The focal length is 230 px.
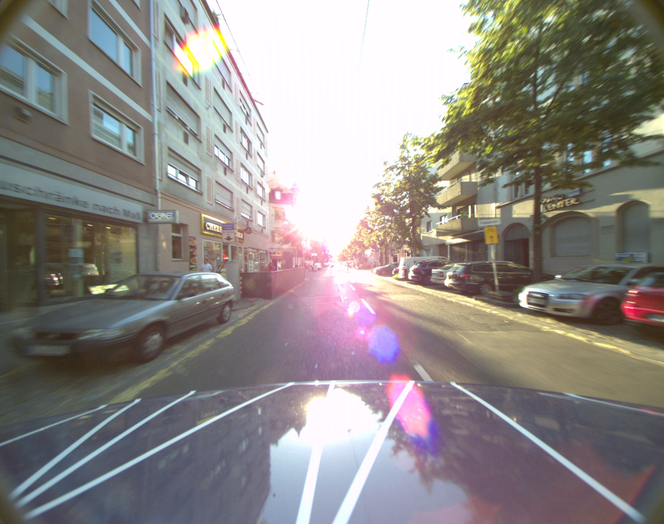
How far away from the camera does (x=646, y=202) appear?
9025 millimetres

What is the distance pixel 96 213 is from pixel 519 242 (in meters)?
21.6

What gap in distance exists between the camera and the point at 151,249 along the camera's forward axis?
8993 millimetres

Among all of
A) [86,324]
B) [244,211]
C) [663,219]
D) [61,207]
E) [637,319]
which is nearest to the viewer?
[86,324]

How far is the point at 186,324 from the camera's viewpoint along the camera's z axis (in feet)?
15.2

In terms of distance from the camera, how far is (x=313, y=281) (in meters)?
20.9

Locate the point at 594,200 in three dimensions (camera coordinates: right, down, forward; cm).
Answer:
(1210, -294, 1078)

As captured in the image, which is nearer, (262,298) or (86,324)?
(86,324)

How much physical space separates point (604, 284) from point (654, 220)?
5.28 metres

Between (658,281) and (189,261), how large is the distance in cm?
1467

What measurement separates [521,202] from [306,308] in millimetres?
15572

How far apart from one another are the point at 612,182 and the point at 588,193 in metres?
0.97

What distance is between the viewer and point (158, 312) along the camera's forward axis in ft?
13.3

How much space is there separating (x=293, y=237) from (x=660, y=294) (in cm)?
2113

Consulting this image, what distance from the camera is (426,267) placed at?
15.0 meters

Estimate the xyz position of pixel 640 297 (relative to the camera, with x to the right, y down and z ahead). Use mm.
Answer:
(5637, 603, 4284)

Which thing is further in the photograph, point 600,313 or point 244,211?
point 244,211

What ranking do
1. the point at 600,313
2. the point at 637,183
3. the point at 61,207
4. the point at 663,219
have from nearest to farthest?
the point at 600,313, the point at 61,207, the point at 663,219, the point at 637,183

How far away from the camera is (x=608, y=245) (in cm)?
1029

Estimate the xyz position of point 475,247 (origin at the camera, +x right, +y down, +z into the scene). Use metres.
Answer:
(12.07, -1.49, 19.80)

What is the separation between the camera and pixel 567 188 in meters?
9.21

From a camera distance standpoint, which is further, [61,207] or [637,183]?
[637,183]

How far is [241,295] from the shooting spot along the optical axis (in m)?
10.2
